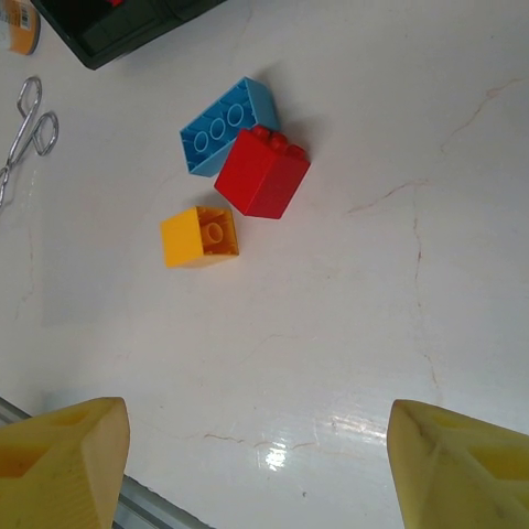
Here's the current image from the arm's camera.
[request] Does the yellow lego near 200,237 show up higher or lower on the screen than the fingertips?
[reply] higher
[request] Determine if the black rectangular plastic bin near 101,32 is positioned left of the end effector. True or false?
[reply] true
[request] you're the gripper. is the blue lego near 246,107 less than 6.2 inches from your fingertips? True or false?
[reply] false
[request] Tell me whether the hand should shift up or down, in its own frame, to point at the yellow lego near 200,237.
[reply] down
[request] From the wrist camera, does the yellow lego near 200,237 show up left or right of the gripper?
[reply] left
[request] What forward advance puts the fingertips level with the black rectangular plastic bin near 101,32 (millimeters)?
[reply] about 298 millimeters
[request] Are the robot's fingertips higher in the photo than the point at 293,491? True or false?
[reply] true
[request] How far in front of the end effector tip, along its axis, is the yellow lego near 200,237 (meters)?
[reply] about 0.174 meters
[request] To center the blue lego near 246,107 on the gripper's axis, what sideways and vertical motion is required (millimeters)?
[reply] left: 7 millimeters / up: 41 millimeters
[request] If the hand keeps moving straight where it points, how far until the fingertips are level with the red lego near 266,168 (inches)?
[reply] about 6.2 inches
